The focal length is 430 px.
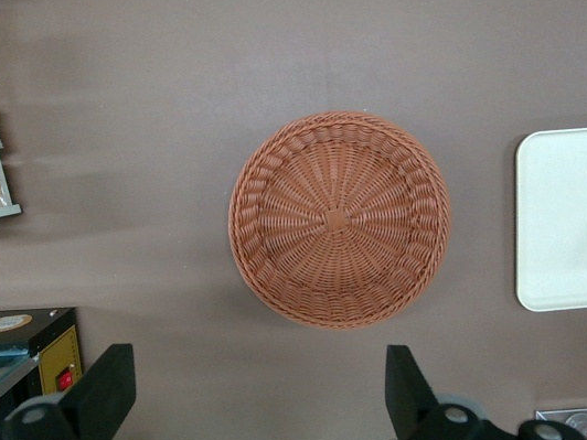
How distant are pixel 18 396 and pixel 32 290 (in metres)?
0.17

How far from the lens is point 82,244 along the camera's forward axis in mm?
626

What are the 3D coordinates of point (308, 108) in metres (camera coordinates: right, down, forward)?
(0.021, -0.155, 0.594)

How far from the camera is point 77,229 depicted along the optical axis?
62.3 cm

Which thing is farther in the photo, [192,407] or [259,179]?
[192,407]

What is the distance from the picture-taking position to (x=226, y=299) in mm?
641

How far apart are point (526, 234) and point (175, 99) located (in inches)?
21.29

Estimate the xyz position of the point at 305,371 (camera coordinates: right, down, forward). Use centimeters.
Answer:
(1.8, 23.3, 66.1)

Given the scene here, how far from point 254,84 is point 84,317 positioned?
16.82 inches

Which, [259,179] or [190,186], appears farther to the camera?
[190,186]

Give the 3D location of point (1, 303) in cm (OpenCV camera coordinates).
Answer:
(-43.7, 12.6, 64.0)

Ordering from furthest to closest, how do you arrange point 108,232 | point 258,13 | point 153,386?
point 153,386
point 108,232
point 258,13

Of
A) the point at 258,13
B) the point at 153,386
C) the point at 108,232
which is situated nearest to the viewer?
the point at 258,13

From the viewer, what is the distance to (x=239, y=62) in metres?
0.58

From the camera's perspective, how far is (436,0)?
0.57 metres

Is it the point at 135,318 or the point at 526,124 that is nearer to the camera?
the point at 526,124

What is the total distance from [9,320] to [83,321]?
0.09 m

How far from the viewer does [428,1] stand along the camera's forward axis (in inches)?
22.52

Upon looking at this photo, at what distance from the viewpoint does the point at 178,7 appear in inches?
22.54

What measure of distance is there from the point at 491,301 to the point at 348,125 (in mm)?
348

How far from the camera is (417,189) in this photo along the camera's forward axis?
584 millimetres

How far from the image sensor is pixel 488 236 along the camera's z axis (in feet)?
2.06

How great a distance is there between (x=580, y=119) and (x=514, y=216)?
0.16m
